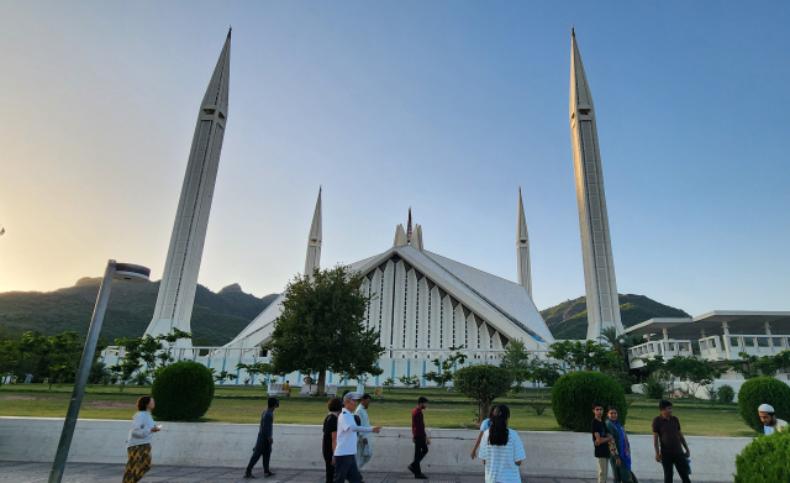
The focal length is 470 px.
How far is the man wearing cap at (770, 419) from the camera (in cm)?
361.7
